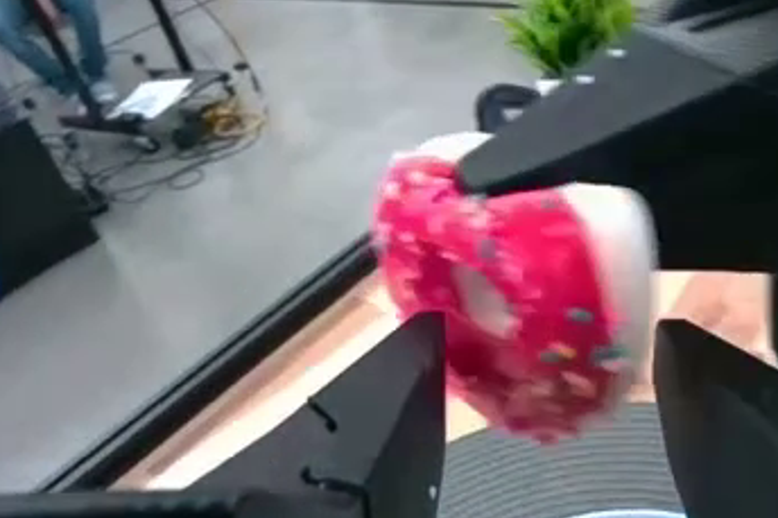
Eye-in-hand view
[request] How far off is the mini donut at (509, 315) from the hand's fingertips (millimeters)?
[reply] 15 mm
